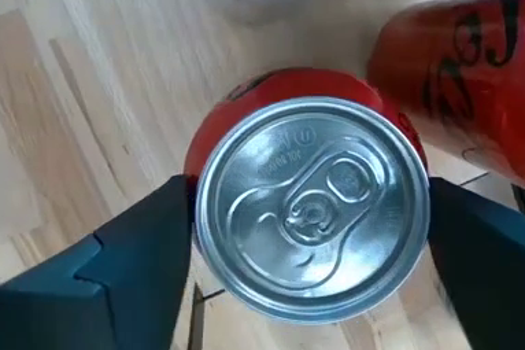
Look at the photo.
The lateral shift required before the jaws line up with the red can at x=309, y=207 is 0.3 cm to the left.
